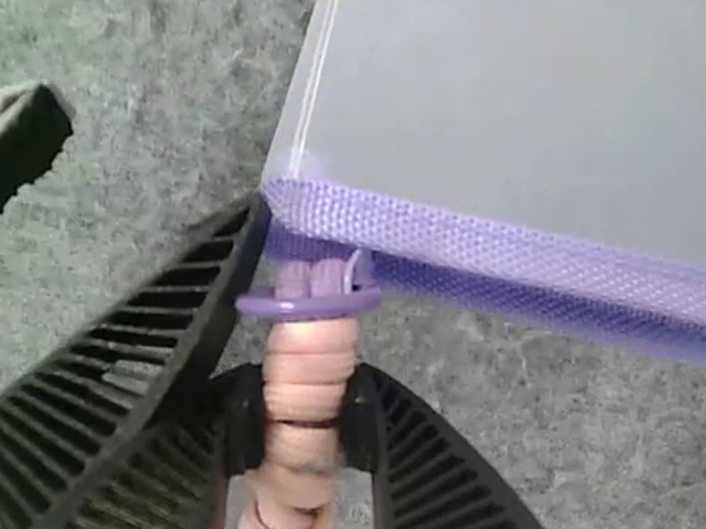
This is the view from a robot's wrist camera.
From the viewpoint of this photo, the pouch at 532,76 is nine inches away.
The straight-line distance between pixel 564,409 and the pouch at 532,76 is four inches.
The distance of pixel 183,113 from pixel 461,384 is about five inches.
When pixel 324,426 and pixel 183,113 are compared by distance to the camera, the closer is pixel 324,426.
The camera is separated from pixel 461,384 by nine inches.
